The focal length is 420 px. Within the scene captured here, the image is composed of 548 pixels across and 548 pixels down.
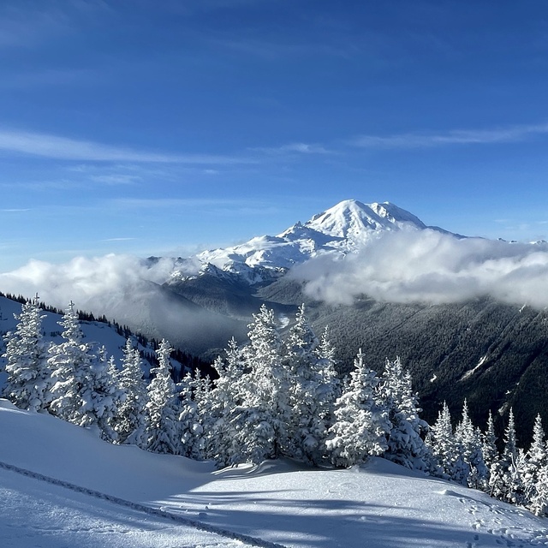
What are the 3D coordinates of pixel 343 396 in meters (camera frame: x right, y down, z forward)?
(5.30, 9.33, 32.09)

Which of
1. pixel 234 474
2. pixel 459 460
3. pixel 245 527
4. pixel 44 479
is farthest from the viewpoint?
pixel 459 460

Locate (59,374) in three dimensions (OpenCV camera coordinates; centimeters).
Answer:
(-1893, 888, 3731)

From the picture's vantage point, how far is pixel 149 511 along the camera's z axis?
18.4 m

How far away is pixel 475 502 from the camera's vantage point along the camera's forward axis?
23797 millimetres

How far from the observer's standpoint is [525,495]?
66625 mm

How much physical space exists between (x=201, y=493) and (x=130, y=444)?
15837mm

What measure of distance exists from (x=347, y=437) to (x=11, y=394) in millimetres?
31935

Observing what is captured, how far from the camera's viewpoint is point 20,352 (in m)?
40.6

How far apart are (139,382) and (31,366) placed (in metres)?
10.5

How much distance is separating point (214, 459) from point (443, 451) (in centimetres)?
3800

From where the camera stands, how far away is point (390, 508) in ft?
70.4

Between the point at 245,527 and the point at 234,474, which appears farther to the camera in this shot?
the point at 234,474

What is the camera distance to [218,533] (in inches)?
643

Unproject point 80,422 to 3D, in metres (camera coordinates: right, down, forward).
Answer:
(-17.22, 13.25, 37.72)

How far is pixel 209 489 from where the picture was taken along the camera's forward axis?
28.1 meters

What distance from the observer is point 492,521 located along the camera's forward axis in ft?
67.1

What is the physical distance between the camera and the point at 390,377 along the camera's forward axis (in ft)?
152

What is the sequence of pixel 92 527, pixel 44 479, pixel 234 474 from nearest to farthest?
pixel 92 527, pixel 44 479, pixel 234 474

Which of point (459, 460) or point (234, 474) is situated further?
point (459, 460)

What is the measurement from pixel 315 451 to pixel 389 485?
31.7ft

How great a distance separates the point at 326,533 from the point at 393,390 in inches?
1111
